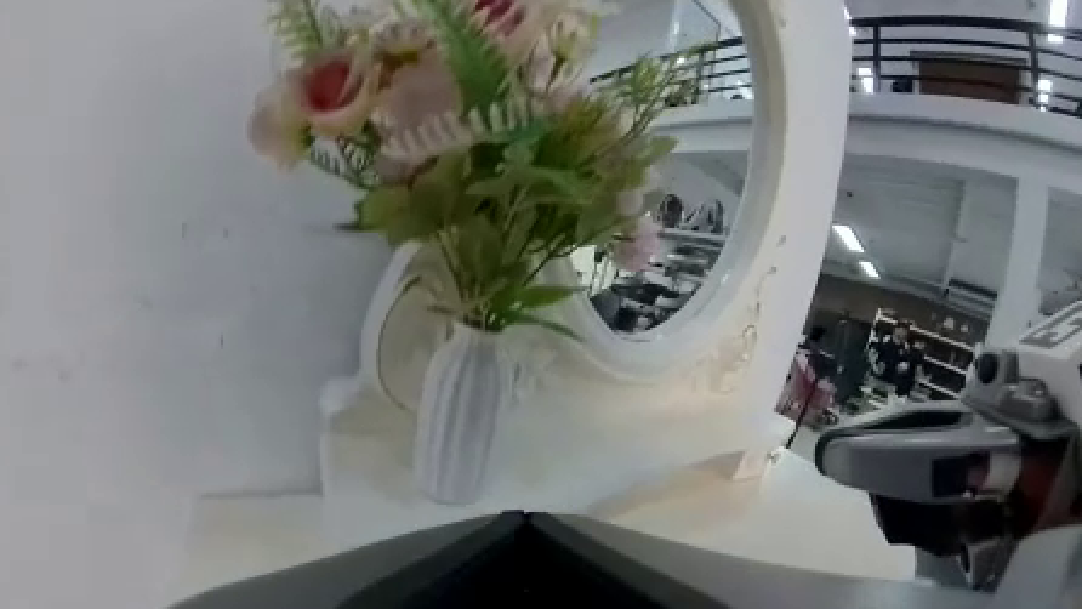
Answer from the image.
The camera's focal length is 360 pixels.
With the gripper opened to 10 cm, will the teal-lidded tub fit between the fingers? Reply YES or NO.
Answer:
This image doesn't seem to have a teal-lidded tub in it.
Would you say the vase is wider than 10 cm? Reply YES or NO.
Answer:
NO
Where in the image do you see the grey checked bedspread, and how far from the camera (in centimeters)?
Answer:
This image doesn't seem to have a grey checked bedspread in it.
